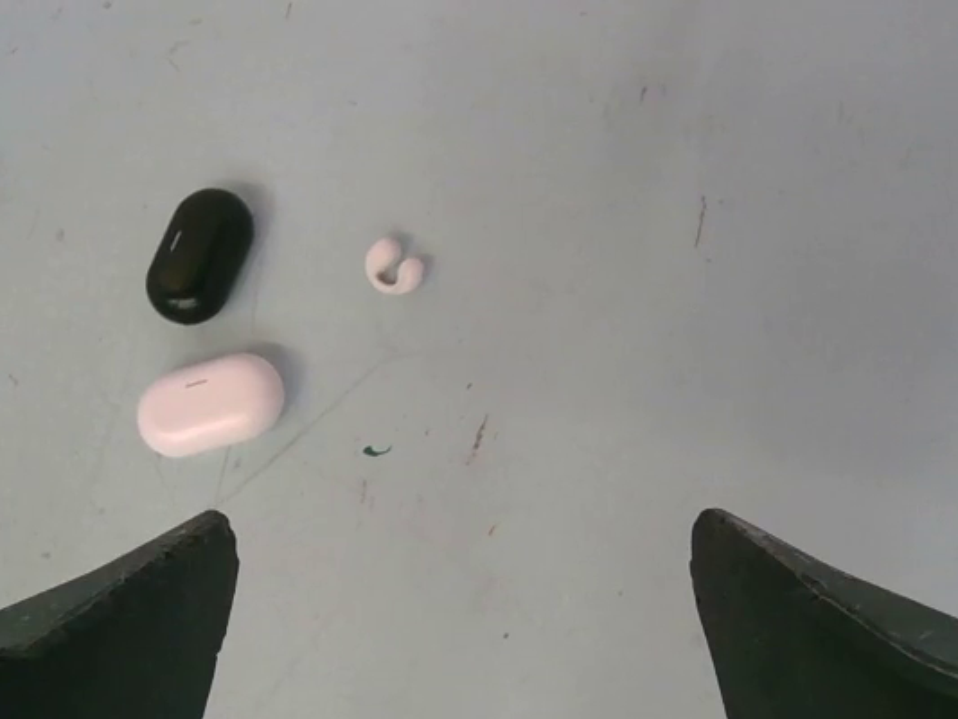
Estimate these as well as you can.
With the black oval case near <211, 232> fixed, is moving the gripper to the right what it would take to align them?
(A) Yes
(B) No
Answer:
(B)
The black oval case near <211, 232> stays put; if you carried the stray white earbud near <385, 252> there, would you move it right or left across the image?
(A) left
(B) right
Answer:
(A)
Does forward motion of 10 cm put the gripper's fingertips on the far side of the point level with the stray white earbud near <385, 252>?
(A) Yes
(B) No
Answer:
(B)
